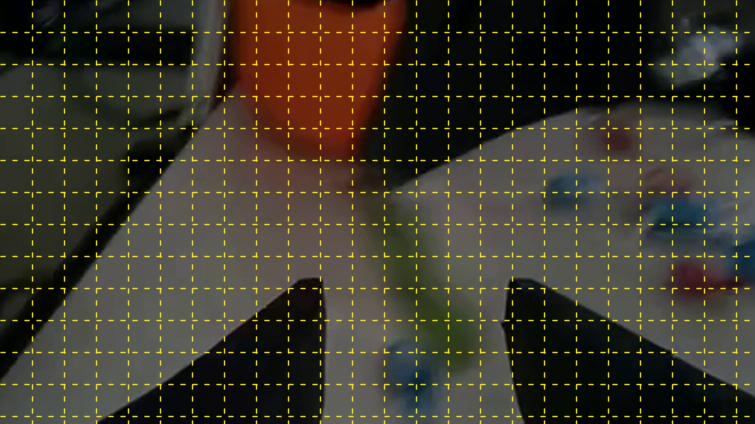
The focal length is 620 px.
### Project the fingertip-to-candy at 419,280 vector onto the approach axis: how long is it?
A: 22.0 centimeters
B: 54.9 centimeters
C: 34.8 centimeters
A

